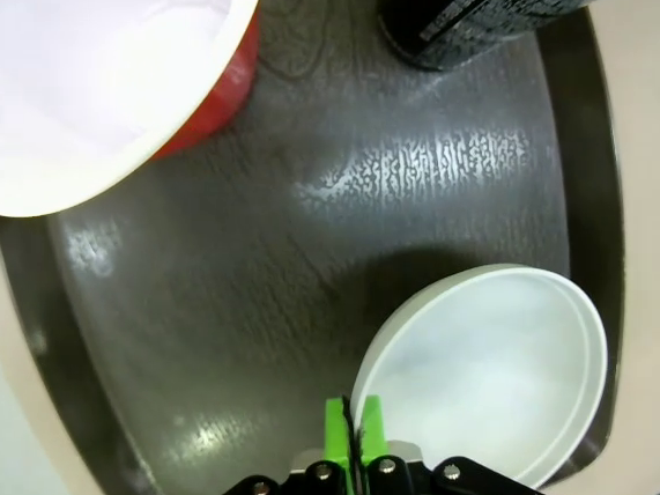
Depth to the bowl at (488, 370), please. Use a full sentence. Answer: Along the camera's viewing axis, the bowl at (488, 370) is 15.5 centimetres out.
the depth at the dark tray floor at (316, 242)? Use a full sentence. Answer: In this image, the depth of the dark tray floor at (316, 242) is roughly 17.9 centimetres.
In three-dimensional space, how far apart are the bowl at (488, 370) and the dark tray floor at (316, 242)? Use a full sentence. Answer: From the bowl at (488, 370) to the dark tray floor at (316, 242) it is 8.9 centimetres.
Which would the camera see as farther away: pixel (629, 86) or pixel (624, 457)? Use a full sentence. Answer: Of the two, pixel (629, 86) and pixel (624, 457), the farther is pixel (624, 457).
Which of pixel (64, 53) or pixel (326, 141) is the shorter distance from the camera? Use a full sentence. Answer: Comparing pixel (64, 53) with pixel (326, 141), the nearer to the camera is pixel (64, 53).
